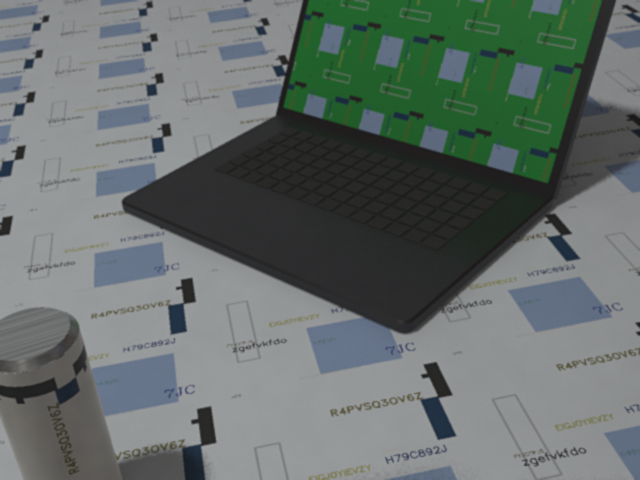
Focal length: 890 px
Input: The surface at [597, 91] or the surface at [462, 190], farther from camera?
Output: the surface at [597, 91]
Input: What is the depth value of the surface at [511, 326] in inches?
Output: 25.7 inches
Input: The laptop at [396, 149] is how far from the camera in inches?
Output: 34.7 inches
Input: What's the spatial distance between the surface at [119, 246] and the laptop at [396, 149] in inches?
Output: 11.3 inches
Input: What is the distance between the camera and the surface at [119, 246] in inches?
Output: 31.1 inches
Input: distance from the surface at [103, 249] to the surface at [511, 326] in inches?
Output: 14.3 inches
